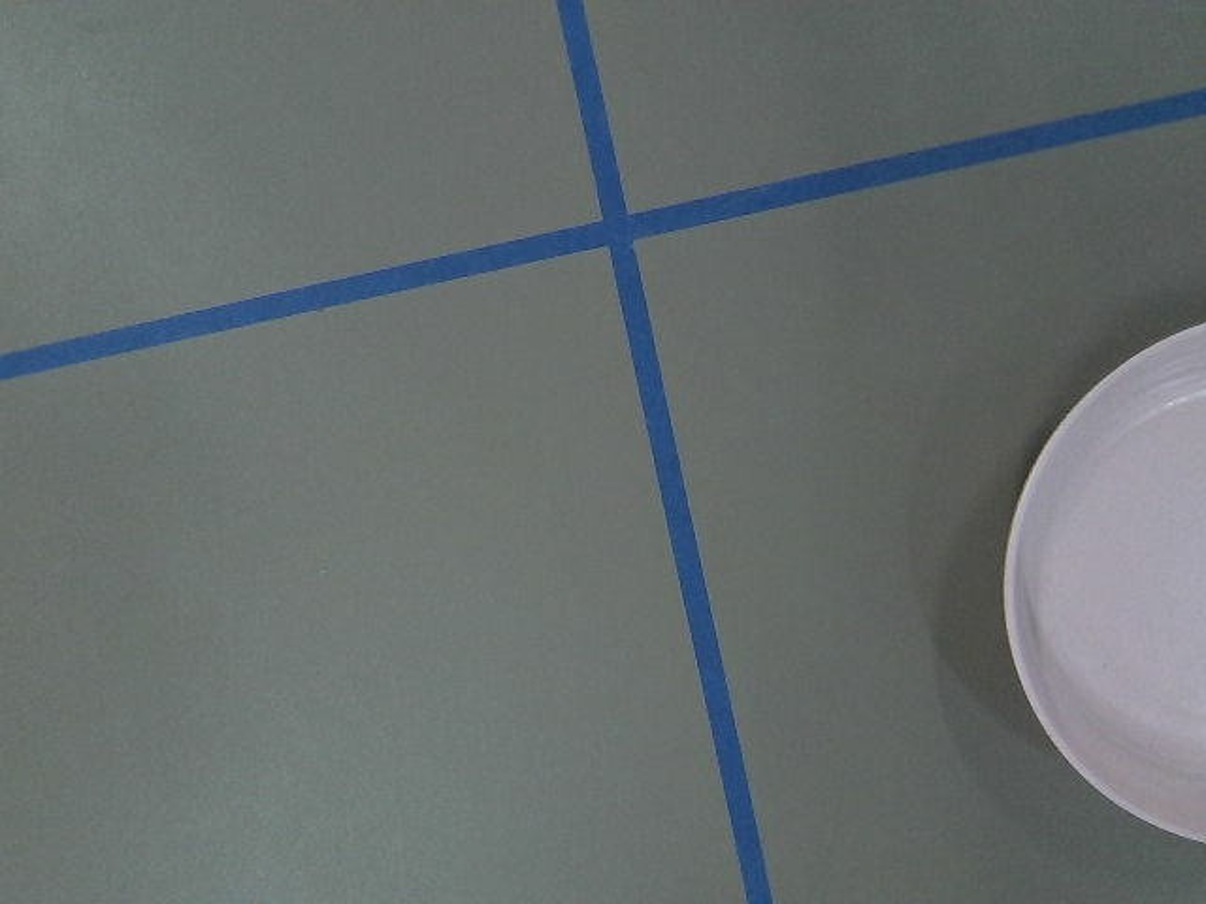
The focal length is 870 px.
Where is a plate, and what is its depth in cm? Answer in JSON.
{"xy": [1107, 535], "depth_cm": 33.8}
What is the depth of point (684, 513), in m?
0.348
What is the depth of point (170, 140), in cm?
34.5
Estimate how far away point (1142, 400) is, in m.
0.329
